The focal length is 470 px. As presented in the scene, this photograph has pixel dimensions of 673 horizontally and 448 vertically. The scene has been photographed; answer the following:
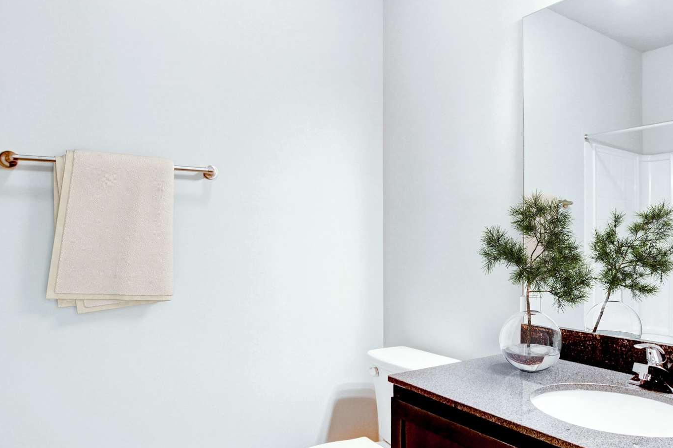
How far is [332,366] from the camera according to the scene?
2098 millimetres

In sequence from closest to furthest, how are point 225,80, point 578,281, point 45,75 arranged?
point 578,281 < point 45,75 < point 225,80

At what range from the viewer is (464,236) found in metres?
1.79

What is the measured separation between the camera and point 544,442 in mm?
840

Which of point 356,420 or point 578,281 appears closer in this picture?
point 578,281

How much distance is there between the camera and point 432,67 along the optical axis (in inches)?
78.1

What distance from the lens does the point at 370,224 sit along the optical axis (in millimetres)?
2242

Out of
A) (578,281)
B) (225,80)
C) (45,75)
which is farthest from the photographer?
(225,80)

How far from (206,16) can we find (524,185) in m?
1.36

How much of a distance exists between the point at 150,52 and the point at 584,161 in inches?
60.3

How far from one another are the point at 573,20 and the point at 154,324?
1.71 m

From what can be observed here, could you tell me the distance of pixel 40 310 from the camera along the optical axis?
5.16 feet

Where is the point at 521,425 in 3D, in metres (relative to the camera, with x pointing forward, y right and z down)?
(0.87, 0.36, 0.39)

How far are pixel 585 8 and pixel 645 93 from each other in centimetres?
34

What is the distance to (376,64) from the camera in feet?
7.58

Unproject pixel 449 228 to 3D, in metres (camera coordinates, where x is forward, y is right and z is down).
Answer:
(1.86, 0.45, 0.02)

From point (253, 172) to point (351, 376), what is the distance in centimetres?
102

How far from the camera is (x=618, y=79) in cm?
129

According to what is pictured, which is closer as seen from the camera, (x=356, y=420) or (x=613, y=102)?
(x=613, y=102)

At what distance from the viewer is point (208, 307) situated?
1.83m

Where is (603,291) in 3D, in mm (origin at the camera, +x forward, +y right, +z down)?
(1277, 750, 190)

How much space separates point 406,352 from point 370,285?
436mm

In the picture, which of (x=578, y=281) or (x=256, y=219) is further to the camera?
(x=256, y=219)
